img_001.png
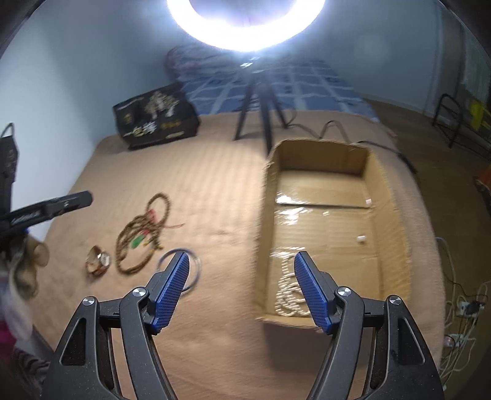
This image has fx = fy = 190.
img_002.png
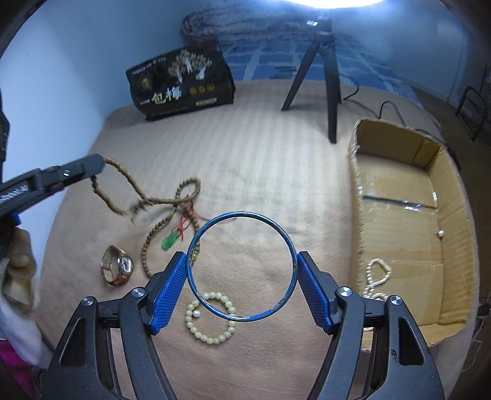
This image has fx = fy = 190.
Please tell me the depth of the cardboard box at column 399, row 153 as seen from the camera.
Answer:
It's 8 inches away.
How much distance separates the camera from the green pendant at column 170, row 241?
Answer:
9 inches.
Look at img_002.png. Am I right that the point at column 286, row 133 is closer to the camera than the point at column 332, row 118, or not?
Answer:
no
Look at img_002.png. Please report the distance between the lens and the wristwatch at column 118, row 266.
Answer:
It's roughly 8 inches from the lens.
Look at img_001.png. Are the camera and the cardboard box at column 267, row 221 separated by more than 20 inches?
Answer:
no
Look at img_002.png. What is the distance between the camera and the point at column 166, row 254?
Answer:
Around 9 inches.
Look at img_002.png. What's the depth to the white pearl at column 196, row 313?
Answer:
I'd estimate 7 inches.
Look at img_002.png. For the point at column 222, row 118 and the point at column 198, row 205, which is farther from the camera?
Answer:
I think the point at column 222, row 118.
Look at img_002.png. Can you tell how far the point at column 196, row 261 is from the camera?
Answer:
Approximately 9 inches.
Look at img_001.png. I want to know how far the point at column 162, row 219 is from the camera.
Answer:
That's 12 inches.
